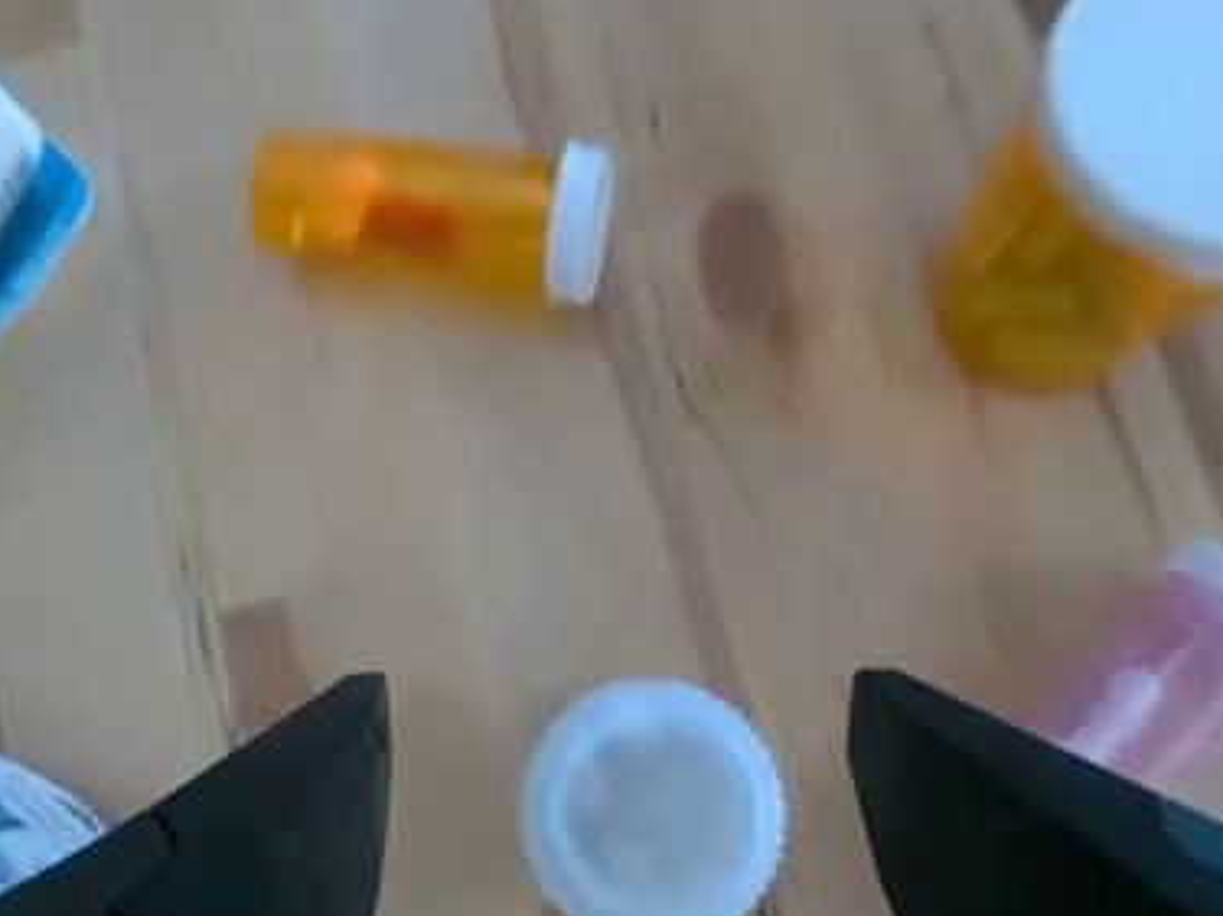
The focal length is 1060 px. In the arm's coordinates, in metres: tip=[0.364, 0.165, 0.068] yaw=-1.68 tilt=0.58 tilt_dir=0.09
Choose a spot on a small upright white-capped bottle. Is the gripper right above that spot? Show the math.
Small upright white-capped bottle: at (653, 806)
Going straight down, the gripper lands at: (646, 720)
Gap right in the picture: about 0.001 m
Gap up in the picture: about -0.010 m
Picture right, in the arm's axes = (cos(yaw), sin(yaw)) = (cos(-1.68), sin(-1.68)) = (-0.109, -0.994)
Picture up, in the arm's axes = (-sin(yaw), cos(yaw)) = (0.994, -0.109)
Move = gap right * picture right + gap up * picture up = 0.001 * (-0.109, -0.994) + (-0.010) * (0.994, -0.109) = (-0.010, 0.000) m
New position = tip + move = (0.364, 0.165) + (-0.010, 0.000) = (0.354, 0.165) m
Distance to move = sqrt((-0.010)^2 + 0.000^2) = 0.010 m
Lined up (within 0.02 m)? 0.010 < 0.02, so yes
